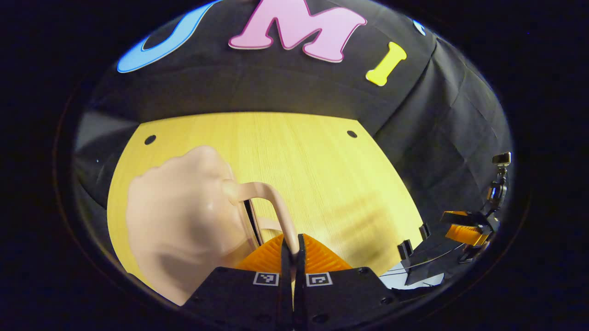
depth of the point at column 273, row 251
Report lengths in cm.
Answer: approximately 10.2 cm
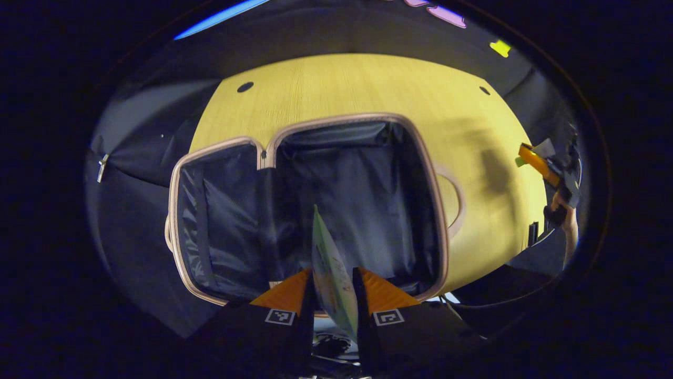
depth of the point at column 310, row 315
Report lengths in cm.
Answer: approximately 7.3 cm
